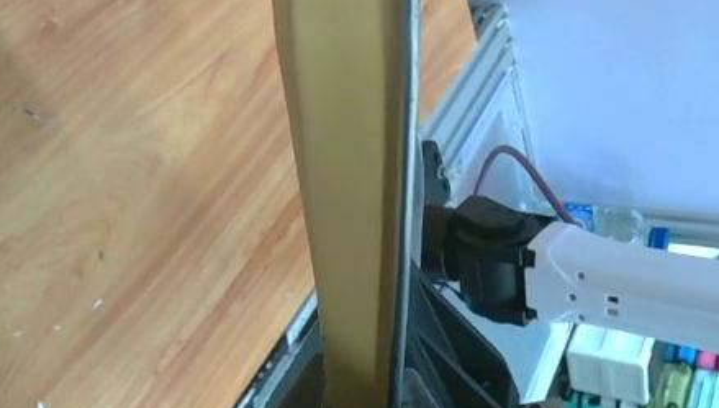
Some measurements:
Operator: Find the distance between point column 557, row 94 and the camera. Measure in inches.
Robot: 33.0
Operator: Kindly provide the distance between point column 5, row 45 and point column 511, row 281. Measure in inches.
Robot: 14.1
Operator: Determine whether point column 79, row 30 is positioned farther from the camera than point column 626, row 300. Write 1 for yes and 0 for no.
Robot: 0
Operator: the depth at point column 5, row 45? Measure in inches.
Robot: 13.0
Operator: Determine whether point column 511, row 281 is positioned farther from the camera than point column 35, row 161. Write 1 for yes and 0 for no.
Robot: 1
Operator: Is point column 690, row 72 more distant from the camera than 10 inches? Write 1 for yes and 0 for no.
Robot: 1
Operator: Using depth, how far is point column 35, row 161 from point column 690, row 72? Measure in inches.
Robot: 25.6
